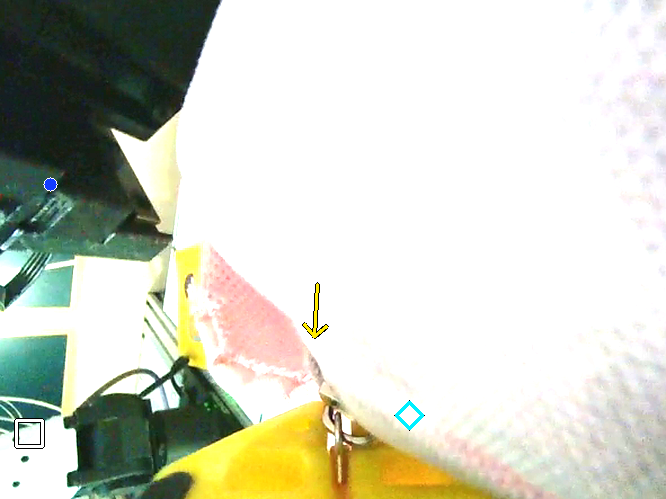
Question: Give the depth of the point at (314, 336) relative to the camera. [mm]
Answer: 78mm

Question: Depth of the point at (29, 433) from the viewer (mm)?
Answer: 366mm

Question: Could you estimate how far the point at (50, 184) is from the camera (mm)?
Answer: 77mm

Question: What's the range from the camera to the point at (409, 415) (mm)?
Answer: 69mm

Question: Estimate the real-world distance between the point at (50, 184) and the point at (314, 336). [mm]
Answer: 54mm

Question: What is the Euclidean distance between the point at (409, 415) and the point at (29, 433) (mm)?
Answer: 421mm

